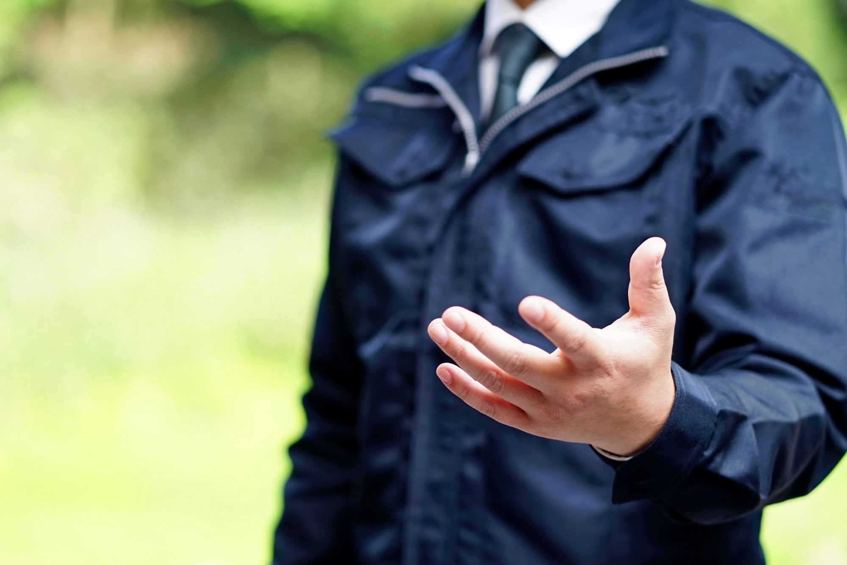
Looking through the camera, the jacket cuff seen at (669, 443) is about 34.3 inches away.
